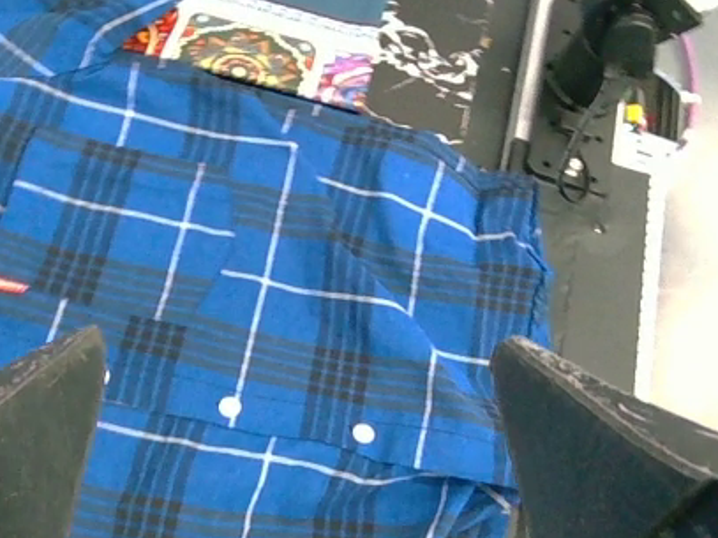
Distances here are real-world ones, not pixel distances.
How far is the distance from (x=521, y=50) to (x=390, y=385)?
0.336m

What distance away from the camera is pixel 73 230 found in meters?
0.458

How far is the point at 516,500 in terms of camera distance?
1.418 feet

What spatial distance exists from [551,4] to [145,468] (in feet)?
1.684

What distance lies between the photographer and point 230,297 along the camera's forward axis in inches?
18.41

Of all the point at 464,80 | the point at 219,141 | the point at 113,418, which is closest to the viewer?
the point at 113,418

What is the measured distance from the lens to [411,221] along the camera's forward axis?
0.512 meters

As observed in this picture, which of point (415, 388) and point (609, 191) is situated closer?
point (415, 388)

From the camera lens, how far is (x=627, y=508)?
8.9cm

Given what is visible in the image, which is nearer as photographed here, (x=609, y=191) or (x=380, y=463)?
(x=380, y=463)

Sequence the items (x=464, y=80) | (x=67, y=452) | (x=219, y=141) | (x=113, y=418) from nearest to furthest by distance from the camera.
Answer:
(x=67, y=452) → (x=113, y=418) → (x=219, y=141) → (x=464, y=80)

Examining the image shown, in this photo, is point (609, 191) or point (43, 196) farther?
point (609, 191)

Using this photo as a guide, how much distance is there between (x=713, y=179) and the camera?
1.964 feet

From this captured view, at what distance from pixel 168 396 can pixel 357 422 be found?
0.123 metres

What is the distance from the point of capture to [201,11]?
1.806 ft

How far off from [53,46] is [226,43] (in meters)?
0.132

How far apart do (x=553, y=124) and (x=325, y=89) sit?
189 millimetres

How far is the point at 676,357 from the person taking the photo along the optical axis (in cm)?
52.7

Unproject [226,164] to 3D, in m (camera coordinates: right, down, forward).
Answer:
(-0.098, -0.077, 0.504)

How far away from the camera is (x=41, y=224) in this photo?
17.79 inches

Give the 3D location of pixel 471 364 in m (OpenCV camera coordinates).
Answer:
(0.078, 0.066, 0.485)

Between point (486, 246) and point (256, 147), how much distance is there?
0.186 meters

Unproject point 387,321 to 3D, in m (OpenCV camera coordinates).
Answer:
(0.018, 0.035, 0.461)
